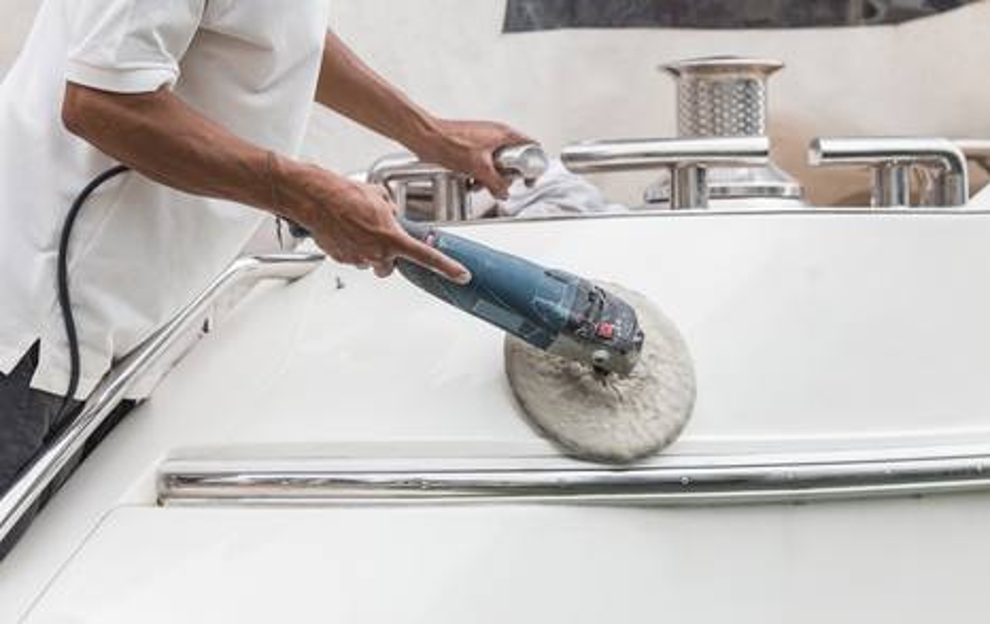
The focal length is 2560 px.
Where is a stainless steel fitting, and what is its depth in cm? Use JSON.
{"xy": [670, 160], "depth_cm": 331.1}
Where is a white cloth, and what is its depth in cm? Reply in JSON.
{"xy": [549, 198], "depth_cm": 371.2}
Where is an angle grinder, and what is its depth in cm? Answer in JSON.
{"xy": [534, 302], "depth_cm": 294.6}
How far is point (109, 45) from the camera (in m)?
2.764
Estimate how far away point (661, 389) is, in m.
3.049
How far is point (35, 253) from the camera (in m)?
2.918
